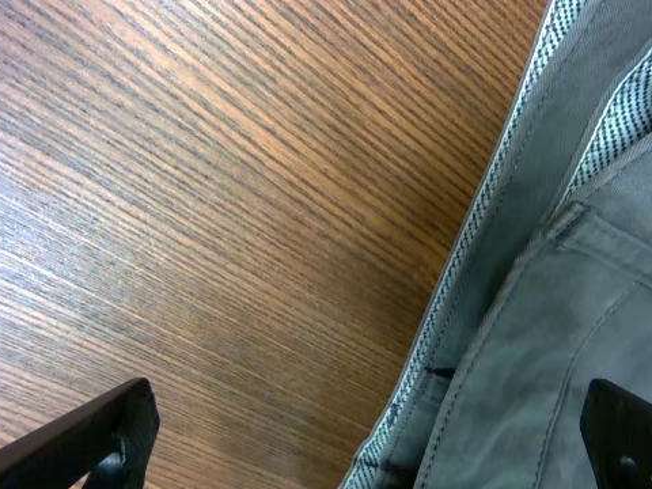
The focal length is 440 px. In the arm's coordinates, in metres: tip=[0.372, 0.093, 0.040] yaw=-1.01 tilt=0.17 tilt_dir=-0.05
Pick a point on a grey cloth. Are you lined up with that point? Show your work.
Grey cloth: at (626, 280)
Spot straight below the gripper: (354, 299)
Gap right in the picture ~ 0.095 m
Gap up in the picture ~ 0.003 m
Picture right, in the arm's axes = (cos(yaw), sin(yaw)) = (cos(-1.01), sin(-1.01)) = (0.532, -0.847)
Picture up, in the arm's axes = (-sin(yaw), cos(yaw)) = (0.847, 0.532)
Move = gap right * picture right + gap up * picture up = 0.095 * (0.532, -0.847) + 0.003 * (0.847, 0.532) = (0.053, -0.079) m
New position = tip + move = (0.372, 0.093) + (0.053, -0.079) = (0.425, 0.014) m
Length of the move = sqrt(0.053**2 + (-0.079)**2) = 0.095 m
Lined up (within 0.02 m)? 0.095 >= 0.02, so no
